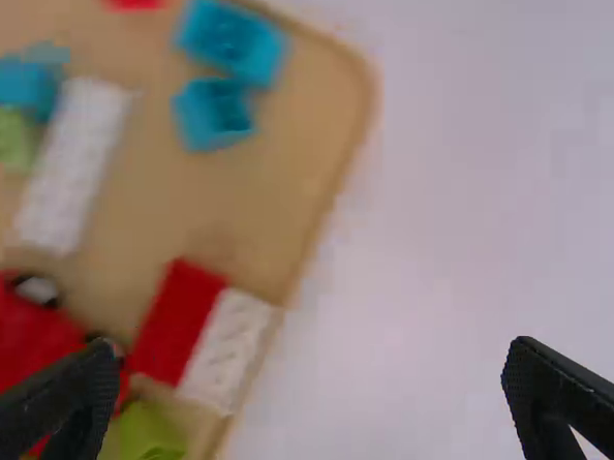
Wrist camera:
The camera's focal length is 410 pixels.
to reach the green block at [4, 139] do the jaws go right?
No.
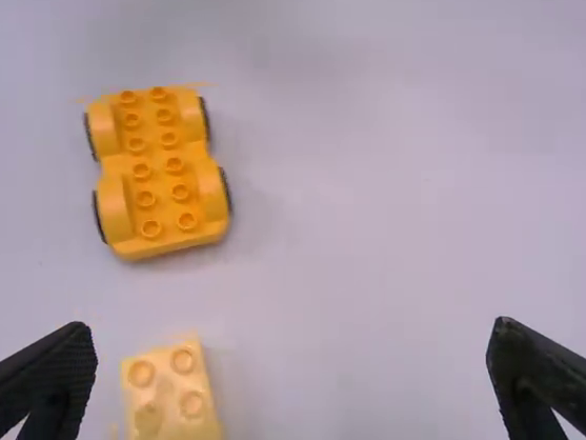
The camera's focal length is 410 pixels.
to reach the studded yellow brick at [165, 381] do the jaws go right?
No.
